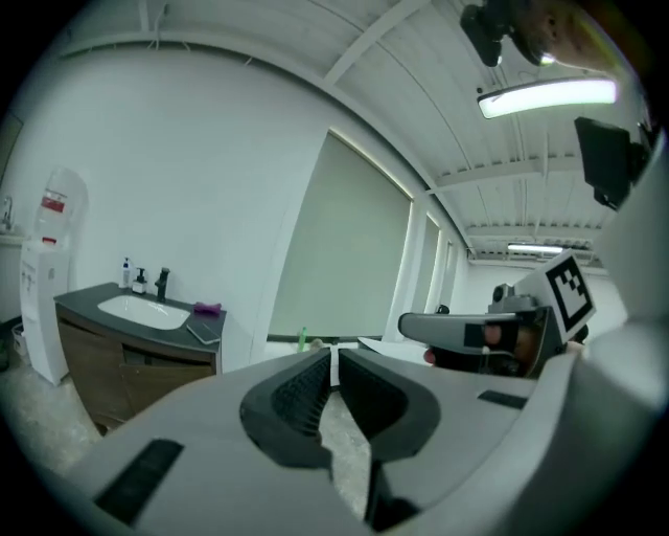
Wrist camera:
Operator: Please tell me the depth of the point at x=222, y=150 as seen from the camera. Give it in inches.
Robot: The depth is 30.8 inches.
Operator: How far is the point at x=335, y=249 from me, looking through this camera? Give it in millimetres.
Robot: That's 1515 millimetres.
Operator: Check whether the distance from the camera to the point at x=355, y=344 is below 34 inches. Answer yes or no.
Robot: no
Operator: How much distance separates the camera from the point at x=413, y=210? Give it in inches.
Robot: The point at x=413, y=210 sits about 86.1 inches away.
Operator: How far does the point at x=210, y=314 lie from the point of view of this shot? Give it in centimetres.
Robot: Its depth is about 75.8 centimetres.
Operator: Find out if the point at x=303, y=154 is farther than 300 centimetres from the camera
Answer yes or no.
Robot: no
